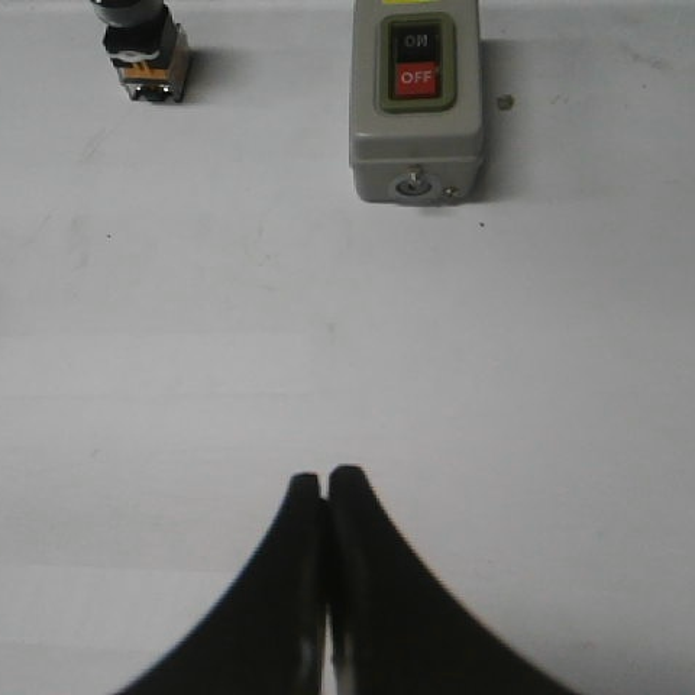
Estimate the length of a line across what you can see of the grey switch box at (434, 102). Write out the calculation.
Real span ≈ 5.7 cm
Edges: (351, 102), (481, 102)
Apparent span = 481 - 351 = 130 px
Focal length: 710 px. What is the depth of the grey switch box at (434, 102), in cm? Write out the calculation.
Distance from the camera = focal length × real span / apparent span = 710 × 5.7 / 130 = 31.1 cm
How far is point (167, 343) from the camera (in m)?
0.332
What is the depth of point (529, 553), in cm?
28.1
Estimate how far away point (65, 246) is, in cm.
35.8
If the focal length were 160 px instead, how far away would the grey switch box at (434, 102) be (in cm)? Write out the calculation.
Distance from the camera = focal length × real span / apparent span = 160 × 5.7 / 130 = 7.0 cm
